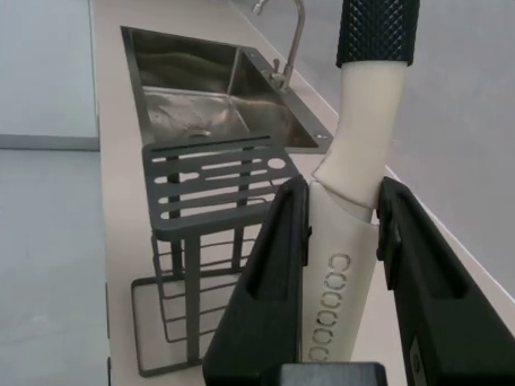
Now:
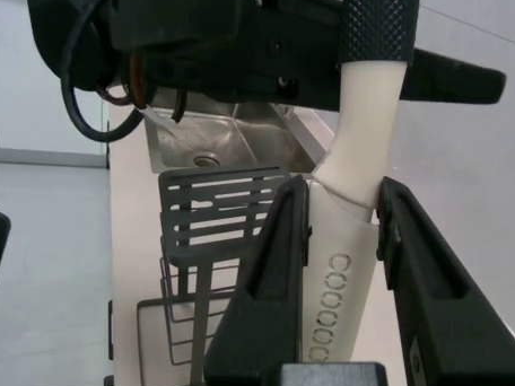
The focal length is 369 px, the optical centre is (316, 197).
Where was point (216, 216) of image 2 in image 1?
[205, 187]
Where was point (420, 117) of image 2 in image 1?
[418, 89]
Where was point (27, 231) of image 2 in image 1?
[23, 217]
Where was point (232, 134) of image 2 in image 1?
[227, 112]
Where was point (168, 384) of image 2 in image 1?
[165, 361]
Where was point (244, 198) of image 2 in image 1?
[235, 168]
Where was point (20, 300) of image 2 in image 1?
[20, 285]
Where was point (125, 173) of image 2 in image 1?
[115, 152]
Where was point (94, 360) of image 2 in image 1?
[96, 342]
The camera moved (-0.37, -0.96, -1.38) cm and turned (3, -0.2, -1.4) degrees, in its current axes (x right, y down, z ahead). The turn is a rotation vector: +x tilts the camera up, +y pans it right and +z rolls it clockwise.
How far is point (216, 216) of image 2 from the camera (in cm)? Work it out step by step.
Same point in image 1: (205, 187)
Lens distortion: small
Without the rotation = (205, 187) rotated by (-3, 0.2, 1.4) degrees = (206, 204)
Disparity in y = 204 − 216 = -12 px
Pixels from centre = 204 − 197 = 7 px
Depth = (focal length × move down − pixels from centre × move ahead) / disparity = (369 × (-0.96) − 7 × (-1.38)) / (-12) = (-354.24 − (-9.66)) / (-12) = -344.58 / (-12) = 28.7 cm
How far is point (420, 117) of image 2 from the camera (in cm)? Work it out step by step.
Same point in image 1: (418, 89)
Lens distortion: small
Without the rotation = (418, 89) rotated by (-3, 0.2, 1.4) degrees = (420, 112)
Disparity in y = 112 − 117 = -5 px, too small to triangulate
Depth by eye ≈ 80.5 cm
